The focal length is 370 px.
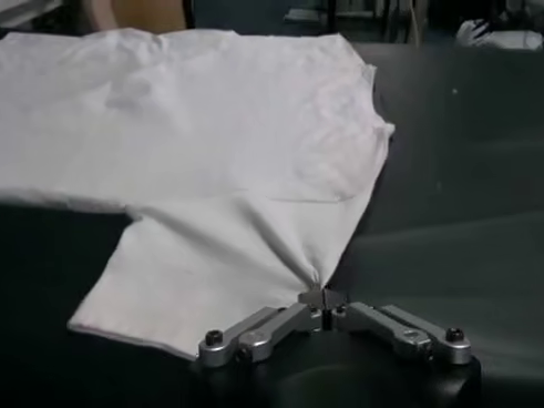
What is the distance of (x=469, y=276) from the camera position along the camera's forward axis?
26.8cm

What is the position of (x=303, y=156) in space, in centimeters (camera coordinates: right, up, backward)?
(3.3, 4.9, -38.2)

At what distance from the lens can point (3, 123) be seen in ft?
1.478

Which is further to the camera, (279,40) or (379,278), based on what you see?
(279,40)

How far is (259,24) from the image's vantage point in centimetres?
331.6

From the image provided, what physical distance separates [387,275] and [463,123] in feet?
0.876

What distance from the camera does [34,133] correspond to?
43.2 centimetres

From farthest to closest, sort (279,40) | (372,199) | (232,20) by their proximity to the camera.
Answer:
(232,20)
(279,40)
(372,199)

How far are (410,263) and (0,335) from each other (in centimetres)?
29.5

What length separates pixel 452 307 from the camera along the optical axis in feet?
0.820

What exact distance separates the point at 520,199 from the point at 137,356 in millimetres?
352

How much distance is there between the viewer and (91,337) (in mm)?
252

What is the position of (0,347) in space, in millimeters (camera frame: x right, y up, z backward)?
(-176, -94, -251)

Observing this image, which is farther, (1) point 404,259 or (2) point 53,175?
(2) point 53,175

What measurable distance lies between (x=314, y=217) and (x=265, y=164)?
3.56 inches

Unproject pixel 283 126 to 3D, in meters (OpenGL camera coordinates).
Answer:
(0.014, 0.090, -0.429)

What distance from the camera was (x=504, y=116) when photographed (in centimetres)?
44.0

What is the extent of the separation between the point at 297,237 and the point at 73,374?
17.5 cm

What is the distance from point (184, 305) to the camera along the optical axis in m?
0.275

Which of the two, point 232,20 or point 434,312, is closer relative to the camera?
point 434,312

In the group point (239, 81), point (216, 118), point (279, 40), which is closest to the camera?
point (216, 118)

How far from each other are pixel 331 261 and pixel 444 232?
4.28 inches

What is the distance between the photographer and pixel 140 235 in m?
0.299
